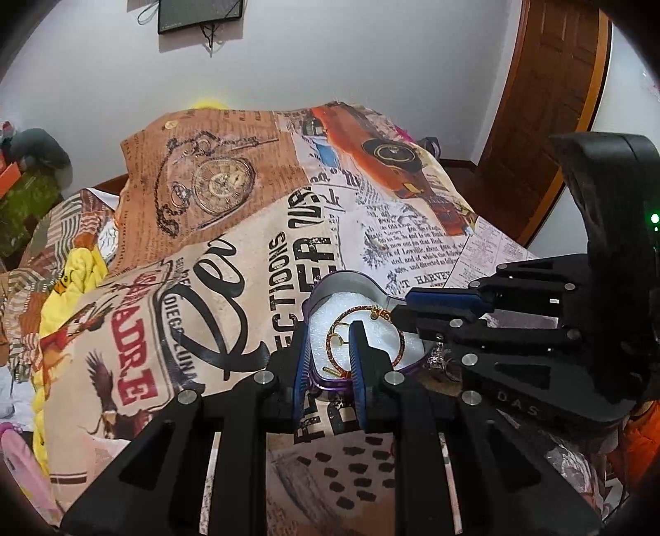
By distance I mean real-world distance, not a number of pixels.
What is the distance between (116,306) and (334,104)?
2.446 ft

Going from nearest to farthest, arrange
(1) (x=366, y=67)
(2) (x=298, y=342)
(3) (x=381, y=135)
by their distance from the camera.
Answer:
(2) (x=298, y=342)
(3) (x=381, y=135)
(1) (x=366, y=67)

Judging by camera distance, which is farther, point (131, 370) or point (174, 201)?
point (174, 201)

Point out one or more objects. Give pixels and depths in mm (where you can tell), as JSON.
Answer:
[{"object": "purple heart-shaped tin", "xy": [330, 289], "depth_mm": 203}, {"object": "wooden door", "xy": [545, 103]}, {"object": "gold ring", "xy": [336, 339]}]

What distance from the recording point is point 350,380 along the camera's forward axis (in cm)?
14.1

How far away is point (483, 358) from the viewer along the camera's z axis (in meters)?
0.085

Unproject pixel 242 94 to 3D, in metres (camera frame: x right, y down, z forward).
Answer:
(-0.447, -0.865, 1.008)

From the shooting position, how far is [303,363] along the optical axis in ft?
0.298

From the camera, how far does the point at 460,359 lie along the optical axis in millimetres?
89

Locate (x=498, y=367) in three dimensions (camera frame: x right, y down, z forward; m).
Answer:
(0.067, 0.041, 0.079)

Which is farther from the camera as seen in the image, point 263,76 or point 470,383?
point 263,76

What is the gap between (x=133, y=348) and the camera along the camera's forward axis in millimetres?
164

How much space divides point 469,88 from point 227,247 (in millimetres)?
2005

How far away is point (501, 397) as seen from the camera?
6.7cm

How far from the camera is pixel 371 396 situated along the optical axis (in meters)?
0.074

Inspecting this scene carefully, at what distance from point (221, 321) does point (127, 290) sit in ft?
0.514

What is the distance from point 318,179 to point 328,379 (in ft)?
1.082

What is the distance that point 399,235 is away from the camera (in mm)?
287
